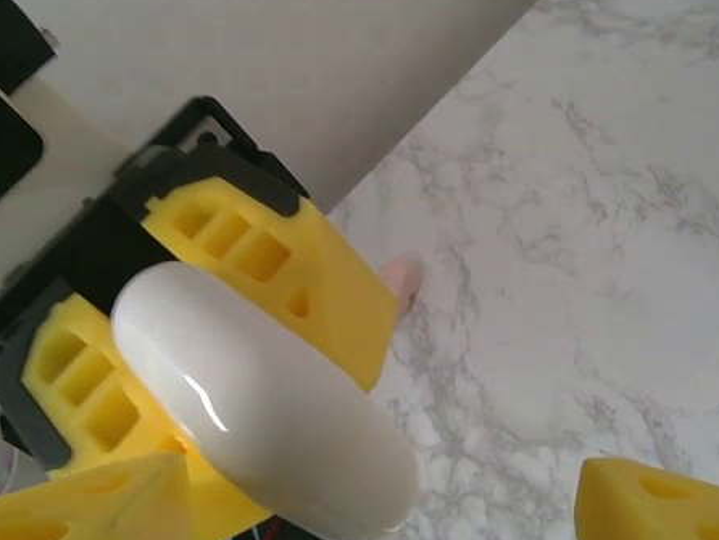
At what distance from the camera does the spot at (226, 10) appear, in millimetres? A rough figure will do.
I'd say 642 millimeters.
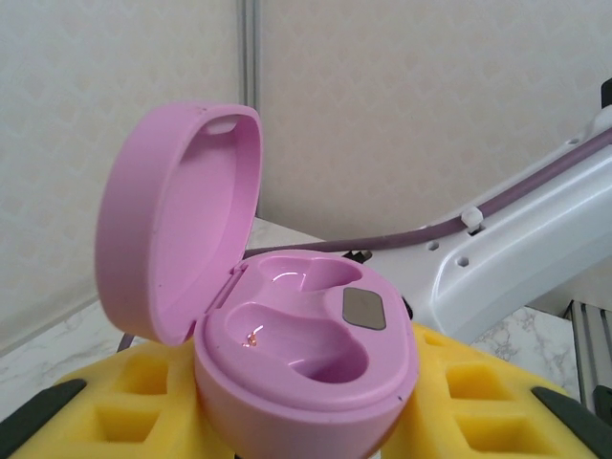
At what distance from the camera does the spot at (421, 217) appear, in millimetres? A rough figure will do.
I'd say 772 millimeters.
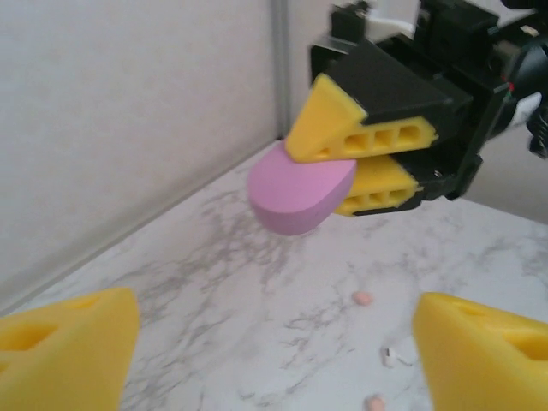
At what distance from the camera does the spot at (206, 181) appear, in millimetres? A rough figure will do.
I'd say 729 millimeters.
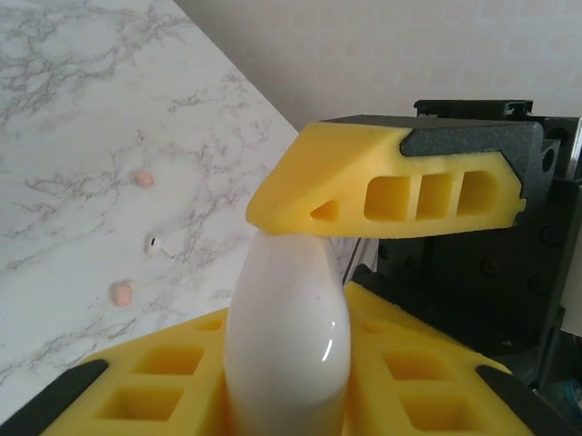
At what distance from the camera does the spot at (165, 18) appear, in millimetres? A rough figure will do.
I'd say 573 millimeters.
